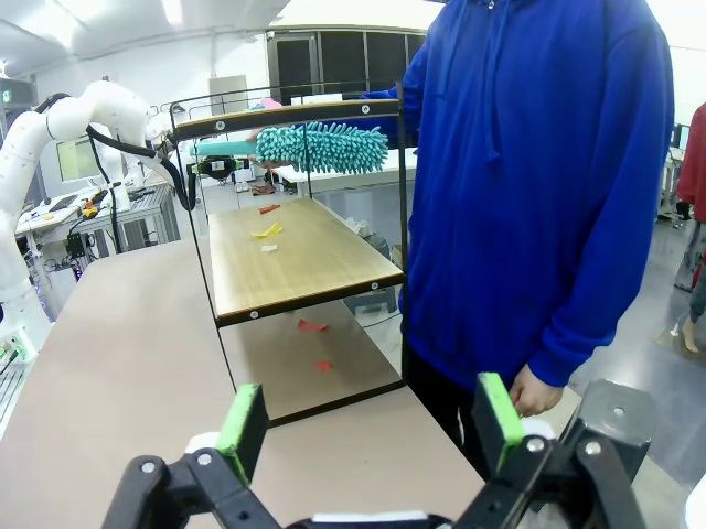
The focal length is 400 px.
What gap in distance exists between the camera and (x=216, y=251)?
52.3 cm

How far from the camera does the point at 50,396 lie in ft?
1.56

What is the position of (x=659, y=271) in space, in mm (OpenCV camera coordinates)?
(2297, -18, 2361)

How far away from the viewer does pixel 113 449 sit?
398mm

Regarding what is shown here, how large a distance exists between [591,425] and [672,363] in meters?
1.15

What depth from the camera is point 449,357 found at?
1.975 feet

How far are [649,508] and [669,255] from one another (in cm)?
258.1

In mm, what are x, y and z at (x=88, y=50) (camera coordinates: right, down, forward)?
(-3748, -3168, 4050)

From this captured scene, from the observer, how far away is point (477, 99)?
1.409 ft

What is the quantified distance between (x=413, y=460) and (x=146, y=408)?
14.08 inches

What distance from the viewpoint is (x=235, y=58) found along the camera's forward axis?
547.7 cm

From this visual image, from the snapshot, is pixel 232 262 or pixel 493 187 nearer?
pixel 493 187

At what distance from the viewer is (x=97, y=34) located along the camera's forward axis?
12.022 feet

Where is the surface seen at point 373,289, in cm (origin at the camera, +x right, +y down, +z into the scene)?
(2.1, 1.6, 42.1)

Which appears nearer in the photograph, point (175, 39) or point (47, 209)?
point (47, 209)

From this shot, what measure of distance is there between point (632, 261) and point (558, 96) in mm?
190

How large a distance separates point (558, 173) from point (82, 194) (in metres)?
3.21

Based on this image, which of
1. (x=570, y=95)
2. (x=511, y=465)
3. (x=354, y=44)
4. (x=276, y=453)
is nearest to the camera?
(x=511, y=465)

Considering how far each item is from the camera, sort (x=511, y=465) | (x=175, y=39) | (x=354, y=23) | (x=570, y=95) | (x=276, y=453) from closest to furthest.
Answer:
(x=511, y=465) → (x=570, y=95) → (x=276, y=453) → (x=175, y=39) → (x=354, y=23)

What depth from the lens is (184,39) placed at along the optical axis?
194.63 inches

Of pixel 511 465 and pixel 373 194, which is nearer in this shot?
pixel 511 465

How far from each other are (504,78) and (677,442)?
159.3 cm

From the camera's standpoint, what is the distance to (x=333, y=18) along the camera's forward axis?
5.42 meters
